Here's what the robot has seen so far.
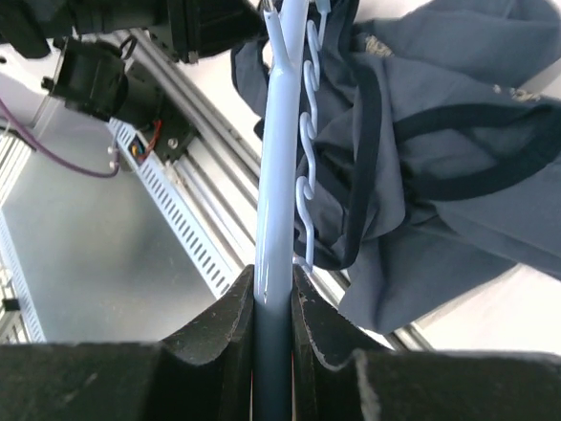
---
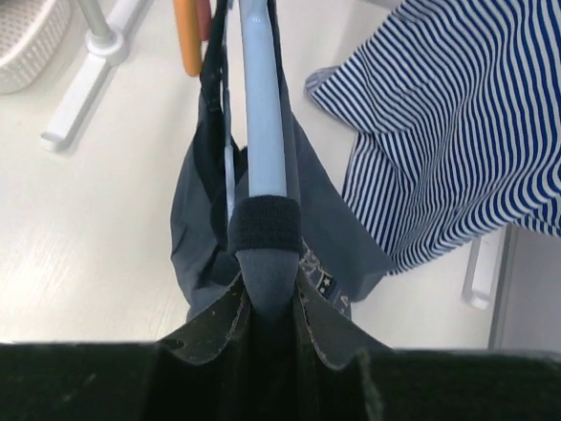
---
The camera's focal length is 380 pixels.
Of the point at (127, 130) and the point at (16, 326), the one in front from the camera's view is the point at (16, 326).
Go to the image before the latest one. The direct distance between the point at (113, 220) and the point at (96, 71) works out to 9 in.
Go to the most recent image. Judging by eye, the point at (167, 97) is 23 in from the camera.
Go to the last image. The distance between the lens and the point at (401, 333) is 21 in.
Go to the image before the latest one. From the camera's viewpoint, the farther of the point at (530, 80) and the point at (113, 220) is the point at (113, 220).
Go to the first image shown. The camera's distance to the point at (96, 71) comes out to 17 in.
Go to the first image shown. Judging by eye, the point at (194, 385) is 2 in from the camera.
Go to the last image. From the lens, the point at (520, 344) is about 20 in away.
